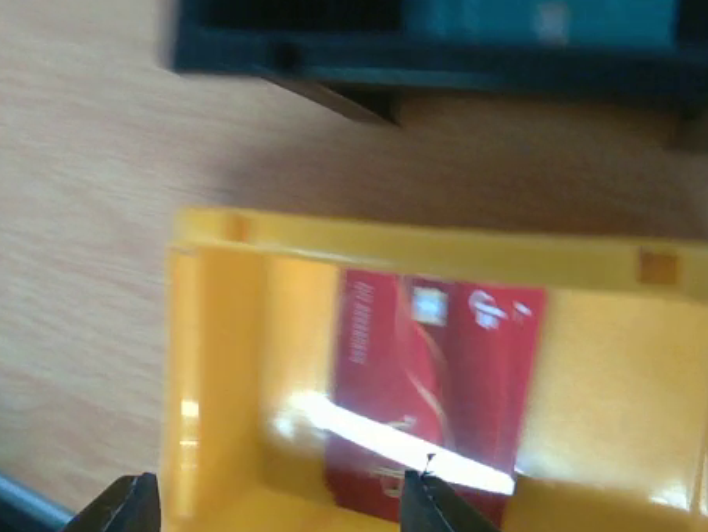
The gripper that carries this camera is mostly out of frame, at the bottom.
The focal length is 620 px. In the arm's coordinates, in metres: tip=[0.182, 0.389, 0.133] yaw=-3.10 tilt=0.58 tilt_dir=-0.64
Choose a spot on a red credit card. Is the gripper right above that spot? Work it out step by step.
Red credit card: at (433, 354)
Where the gripper would land: (445, 365)
Error right in the picture ≈ -0.004 m
Error up in the picture ≈ 0.003 m
Picture right, in the arm's axes = (cos(yaw), sin(yaw)) = (cos(-3.10), sin(-3.10)) = (-0.999, -0.042)
Picture up, in the arm's axes = (-sin(yaw), cos(yaw)) = (0.042, -0.999)
Move = error right × picture right + error up × picture up = -0.004 × (-0.999, -0.042) + 0.003 × (0.042, -0.999) = (0.004, -0.003) m
Goal = tip + move = (0.182, 0.389) + (0.004, -0.003) = (0.186, 0.386) m
Length of the move = √(0.004² + (-0.003)²) = 0.005 m
Lined up (within 0.02 m)? 0.005 < 0.02, so yes
